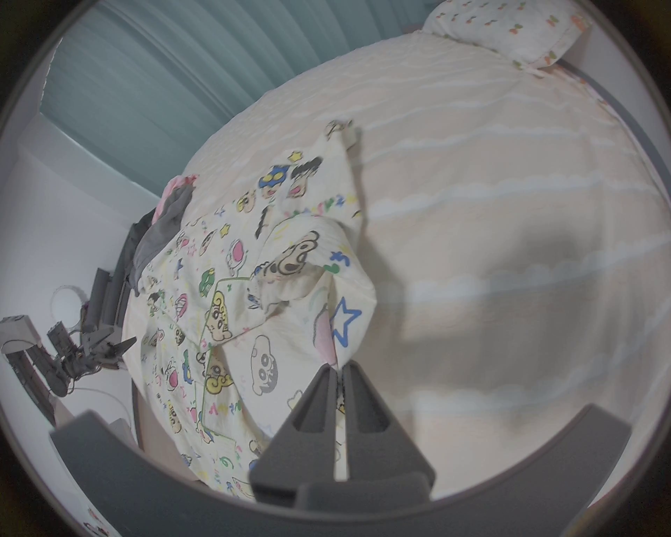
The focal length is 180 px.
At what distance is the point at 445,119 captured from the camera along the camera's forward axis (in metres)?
0.151

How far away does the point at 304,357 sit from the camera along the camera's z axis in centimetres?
13.4

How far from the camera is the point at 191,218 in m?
0.384

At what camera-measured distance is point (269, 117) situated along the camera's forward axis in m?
0.425

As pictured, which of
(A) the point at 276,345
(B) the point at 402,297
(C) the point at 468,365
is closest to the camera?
(C) the point at 468,365

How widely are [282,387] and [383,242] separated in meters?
0.142

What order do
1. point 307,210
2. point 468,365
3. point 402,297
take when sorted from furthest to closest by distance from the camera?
point 307,210 → point 402,297 → point 468,365

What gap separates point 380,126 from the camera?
7.61 inches

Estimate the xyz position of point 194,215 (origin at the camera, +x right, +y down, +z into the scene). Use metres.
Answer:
(-0.358, -0.136, 0.378)

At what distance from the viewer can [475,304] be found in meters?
0.095

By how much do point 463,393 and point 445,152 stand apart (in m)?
0.195

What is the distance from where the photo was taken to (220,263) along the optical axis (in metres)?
0.231

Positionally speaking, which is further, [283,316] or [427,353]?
[283,316]

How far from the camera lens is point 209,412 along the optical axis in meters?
0.156

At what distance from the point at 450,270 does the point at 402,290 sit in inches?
1.41

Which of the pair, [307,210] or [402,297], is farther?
[307,210]

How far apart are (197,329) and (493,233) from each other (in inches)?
13.56

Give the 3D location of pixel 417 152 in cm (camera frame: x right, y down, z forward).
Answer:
(8.2, -11.7, 15.4)

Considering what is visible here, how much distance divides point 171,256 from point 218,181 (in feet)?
0.707

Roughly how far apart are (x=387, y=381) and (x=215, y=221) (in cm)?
33.1

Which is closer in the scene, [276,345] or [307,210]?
[276,345]

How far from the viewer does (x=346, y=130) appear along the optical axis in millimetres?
178

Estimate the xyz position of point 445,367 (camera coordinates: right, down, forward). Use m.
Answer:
(0.067, 0.060, 0.091)
